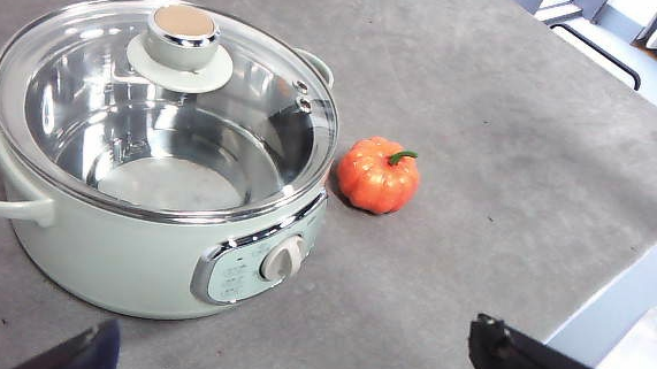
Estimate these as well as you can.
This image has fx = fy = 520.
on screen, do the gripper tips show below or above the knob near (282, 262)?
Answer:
below
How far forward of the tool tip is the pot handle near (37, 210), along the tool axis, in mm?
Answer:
roughly 186 mm
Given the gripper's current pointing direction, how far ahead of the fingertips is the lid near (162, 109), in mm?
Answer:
roughly 376 mm
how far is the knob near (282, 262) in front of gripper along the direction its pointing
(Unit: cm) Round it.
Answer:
roughly 23 cm
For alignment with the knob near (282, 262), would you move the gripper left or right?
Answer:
left
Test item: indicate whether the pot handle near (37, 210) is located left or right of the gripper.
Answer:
left
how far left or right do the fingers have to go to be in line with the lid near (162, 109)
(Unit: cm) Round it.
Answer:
12 cm left
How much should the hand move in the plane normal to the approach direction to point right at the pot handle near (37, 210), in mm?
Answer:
157 mm left, then 30 mm down
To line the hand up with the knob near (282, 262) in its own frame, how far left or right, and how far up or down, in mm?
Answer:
10 mm left, then 83 mm down
